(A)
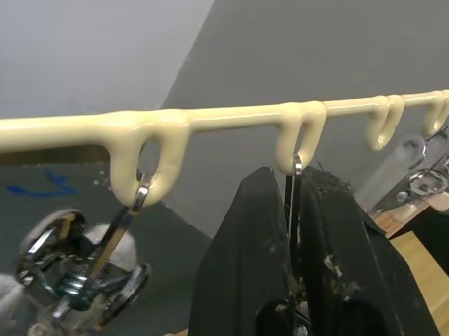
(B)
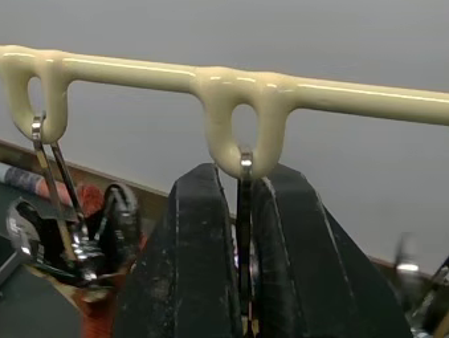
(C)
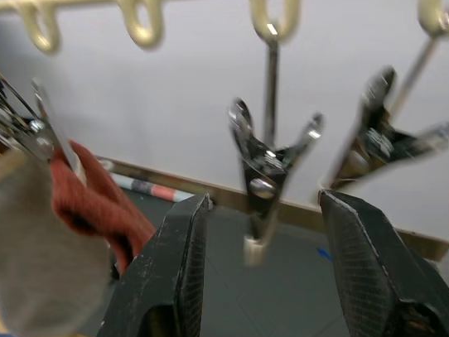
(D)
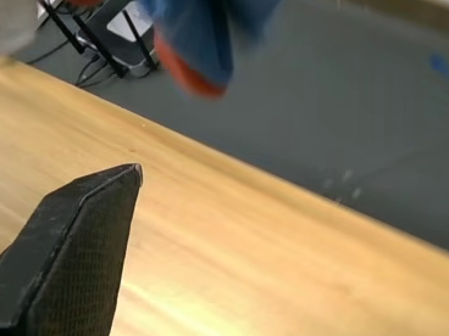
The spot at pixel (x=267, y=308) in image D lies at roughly 26.6 centimeters from the camera.
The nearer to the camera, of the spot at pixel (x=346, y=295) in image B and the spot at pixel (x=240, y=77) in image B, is the spot at pixel (x=346, y=295) in image B.
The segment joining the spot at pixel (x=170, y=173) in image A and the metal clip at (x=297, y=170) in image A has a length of 2.9 centimeters.
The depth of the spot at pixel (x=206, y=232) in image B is 7.6 centimeters.
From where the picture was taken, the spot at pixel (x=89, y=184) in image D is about 8.8 centimeters away.
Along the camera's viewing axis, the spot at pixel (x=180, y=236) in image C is 7.4 centimeters out.
